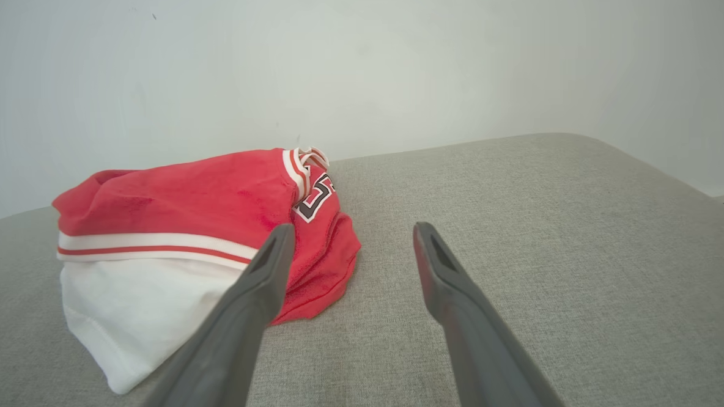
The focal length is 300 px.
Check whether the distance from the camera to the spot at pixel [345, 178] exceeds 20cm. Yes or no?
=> Yes
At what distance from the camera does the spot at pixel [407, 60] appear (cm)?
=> 54.9
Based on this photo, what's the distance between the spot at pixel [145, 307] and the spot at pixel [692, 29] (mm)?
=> 880
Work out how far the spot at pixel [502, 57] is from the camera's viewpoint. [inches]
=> 21.4
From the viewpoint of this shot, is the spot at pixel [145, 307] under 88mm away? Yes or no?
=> No
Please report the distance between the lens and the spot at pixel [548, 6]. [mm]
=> 507
